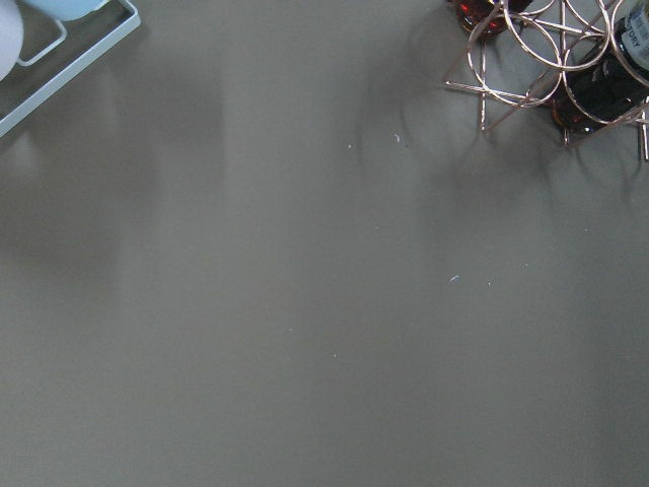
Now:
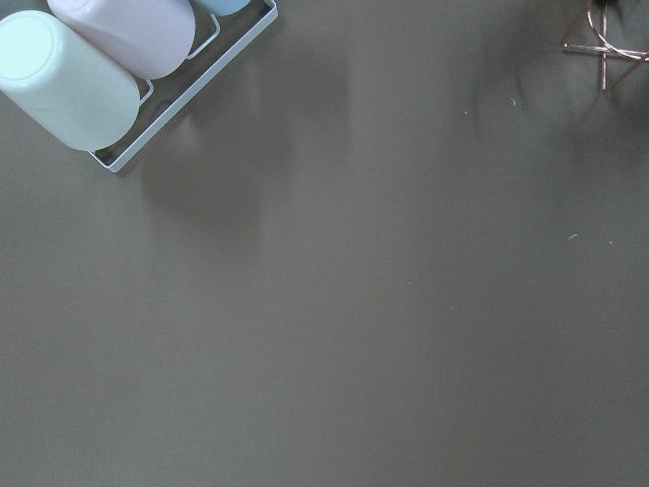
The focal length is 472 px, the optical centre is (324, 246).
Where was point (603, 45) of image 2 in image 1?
[482, 86]
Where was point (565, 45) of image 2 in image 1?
[447, 82]
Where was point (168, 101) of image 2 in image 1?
[1, 115]
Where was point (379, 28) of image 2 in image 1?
[259, 48]
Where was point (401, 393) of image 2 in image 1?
[279, 456]
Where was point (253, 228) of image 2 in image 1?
[105, 272]
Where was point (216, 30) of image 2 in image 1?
[61, 36]
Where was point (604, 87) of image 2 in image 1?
[483, 127]
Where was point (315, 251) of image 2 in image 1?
[182, 297]
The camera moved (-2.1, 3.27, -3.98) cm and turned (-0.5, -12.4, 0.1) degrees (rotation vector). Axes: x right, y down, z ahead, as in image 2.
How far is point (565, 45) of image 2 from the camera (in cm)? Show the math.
In image 1: (447, 82)
Lens distortion: small
Without the rotation = (447, 82) rotated by (0.5, 12.4, -0.1) degrees = (565, 63)
Parallax in y = 63 − 45 = 18 px
Pixels from centre = 63 − 246 = -183 px
Depth = (focal length × move down − pixels from centre × move ahead) / parallax = (472 × 3.27 − (-183) × (-3.98)) / 18 = (1543.44 − 728.34) / 18 = 815.1 / 18 = 45.3 cm
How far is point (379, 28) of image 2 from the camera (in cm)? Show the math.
In image 1: (259, 48)
Lens distortion: small
Without the rotation = (259, 48) rotated by (0.5, 12.4, -0.1) degrees = (361, 44)
Parallax in x = 361 − 379 = -18 px
Pixels from centre = 361 − 324 = 37 px
Depth = (focal length × move right − pixels from centre × move ahead) / parallax = (472 × (-2.1) − 37 × (-3.98)) / (-18) = (-991.2 − (-147.26)) / (-18) = -843.94 / (-18) = 46.9 cm
